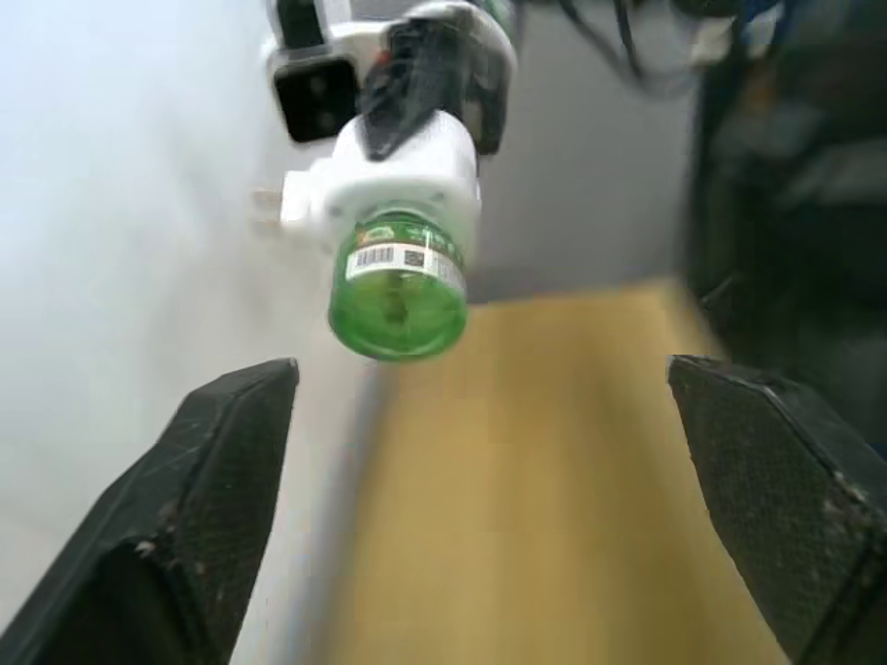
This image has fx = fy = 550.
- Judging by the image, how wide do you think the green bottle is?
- 3 centimetres
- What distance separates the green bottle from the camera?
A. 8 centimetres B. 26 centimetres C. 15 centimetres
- C
